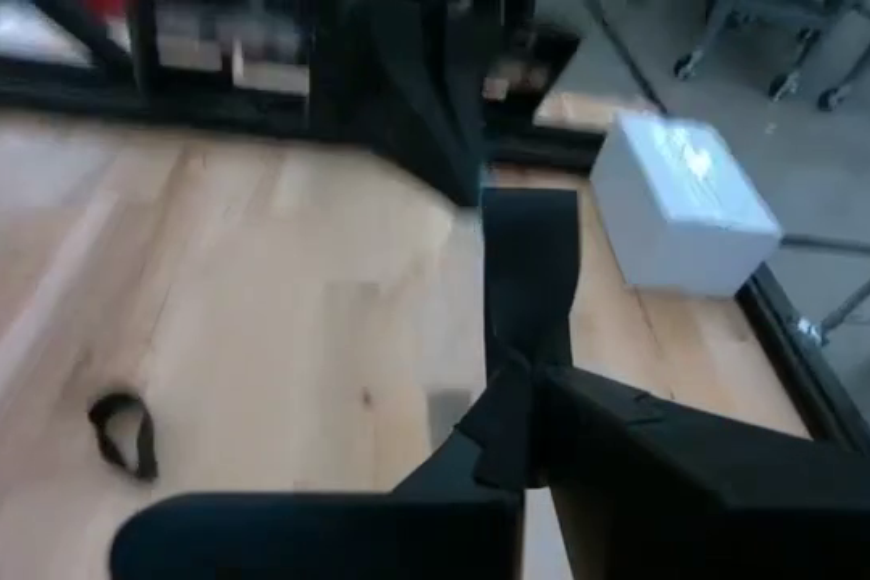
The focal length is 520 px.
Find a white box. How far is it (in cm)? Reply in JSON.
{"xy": [693, 231], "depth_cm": 40.5}
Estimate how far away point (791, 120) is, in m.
2.669
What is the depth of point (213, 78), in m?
0.192
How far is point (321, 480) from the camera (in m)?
0.292
